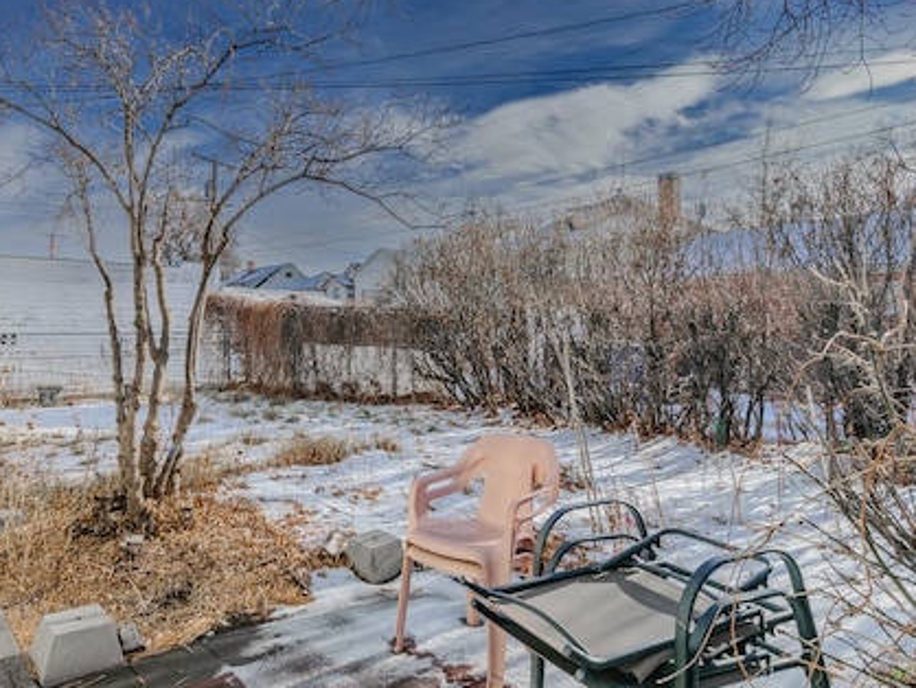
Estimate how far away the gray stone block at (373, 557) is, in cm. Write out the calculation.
Edges: (344, 555), (403, 555)
Real span ~ 30.6 cm
Span in the image = 403 - 344 = 59 px
Focal length ~ 650 px
Distance from the camera = focal length * real span / span in the image = 650 * 30.6 / 59 = 337.1 cm
